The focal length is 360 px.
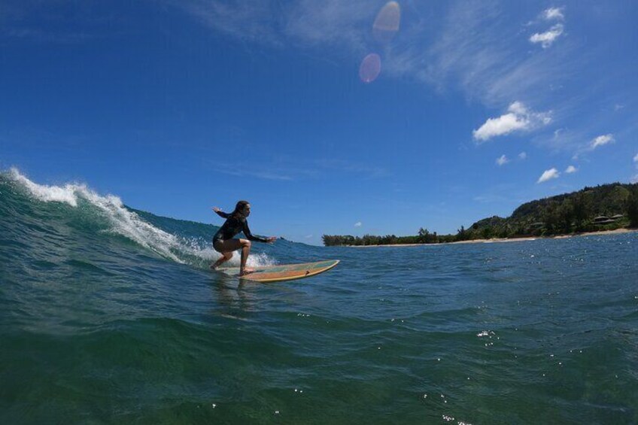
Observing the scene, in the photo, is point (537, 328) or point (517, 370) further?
point (537, 328)

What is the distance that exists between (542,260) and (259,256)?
15064 mm

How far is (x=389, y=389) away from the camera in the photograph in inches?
149

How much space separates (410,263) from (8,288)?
19.5 m

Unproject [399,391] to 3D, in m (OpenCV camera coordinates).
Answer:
(0.84, 1.86, 3.75)

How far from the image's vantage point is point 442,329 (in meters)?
6.02

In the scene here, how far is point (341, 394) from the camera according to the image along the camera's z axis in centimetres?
363

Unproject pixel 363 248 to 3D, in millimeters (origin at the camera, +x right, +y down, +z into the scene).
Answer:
(9143, 7376, 73625)

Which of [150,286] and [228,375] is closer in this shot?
[228,375]

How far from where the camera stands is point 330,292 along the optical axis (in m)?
9.84

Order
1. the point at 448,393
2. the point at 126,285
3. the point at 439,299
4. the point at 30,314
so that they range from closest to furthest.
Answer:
the point at 448,393 → the point at 30,314 → the point at 126,285 → the point at 439,299

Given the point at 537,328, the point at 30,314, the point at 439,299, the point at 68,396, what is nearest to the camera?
the point at 68,396

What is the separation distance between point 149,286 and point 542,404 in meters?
7.26

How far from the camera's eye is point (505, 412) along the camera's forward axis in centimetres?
337

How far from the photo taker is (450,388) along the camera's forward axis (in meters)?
3.85

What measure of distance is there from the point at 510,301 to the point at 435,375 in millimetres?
5191

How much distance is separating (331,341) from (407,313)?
250 cm

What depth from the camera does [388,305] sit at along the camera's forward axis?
812cm

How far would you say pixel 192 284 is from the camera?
9.00 m

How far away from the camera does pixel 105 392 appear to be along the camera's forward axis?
3201mm

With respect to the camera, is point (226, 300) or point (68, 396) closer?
point (68, 396)

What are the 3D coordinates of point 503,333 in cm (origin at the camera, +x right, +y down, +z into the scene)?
(296, 194, 578)

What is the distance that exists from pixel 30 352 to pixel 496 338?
6.02 meters
